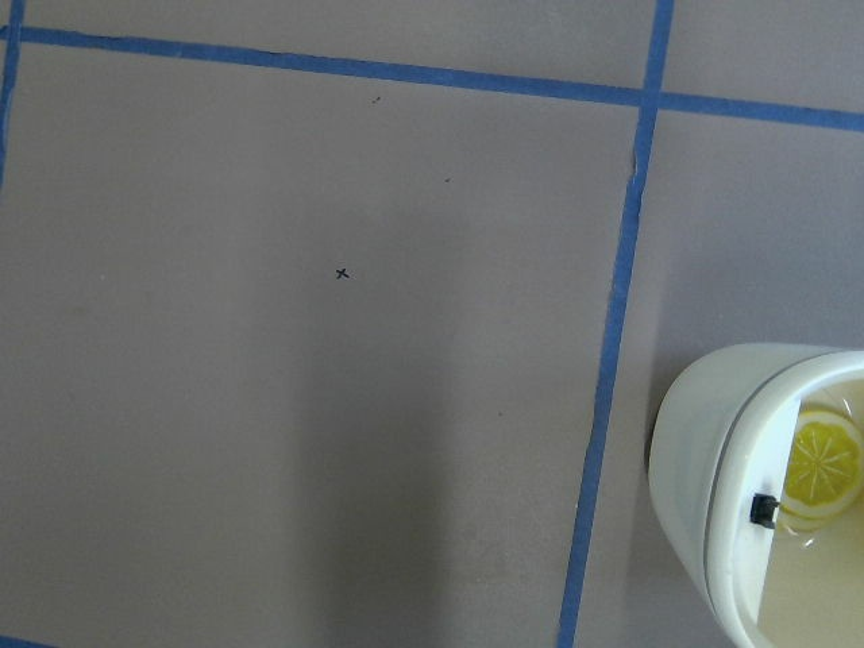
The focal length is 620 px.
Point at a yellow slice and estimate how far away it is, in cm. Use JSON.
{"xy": [824, 485], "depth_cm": 35.1}
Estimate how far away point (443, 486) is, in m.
0.382
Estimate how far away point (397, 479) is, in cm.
38.5
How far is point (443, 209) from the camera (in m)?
0.377
